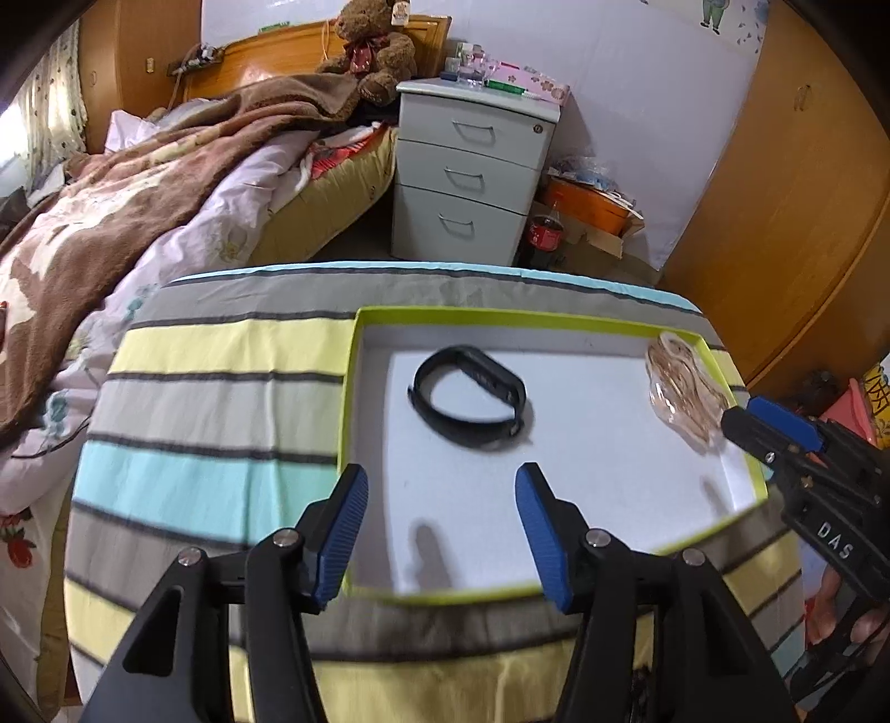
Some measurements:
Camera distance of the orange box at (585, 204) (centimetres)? 92.1 centimetres from the camera.
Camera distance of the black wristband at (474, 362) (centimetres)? 19.7 centimetres from the camera.
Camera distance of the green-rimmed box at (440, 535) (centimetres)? 15.5 centimetres from the camera.
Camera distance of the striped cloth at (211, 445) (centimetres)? 16.2 centimetres from the camera.
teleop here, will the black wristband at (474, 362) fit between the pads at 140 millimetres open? yep
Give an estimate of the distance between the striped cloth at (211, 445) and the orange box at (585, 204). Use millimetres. Best guess: 1143 millimetres.
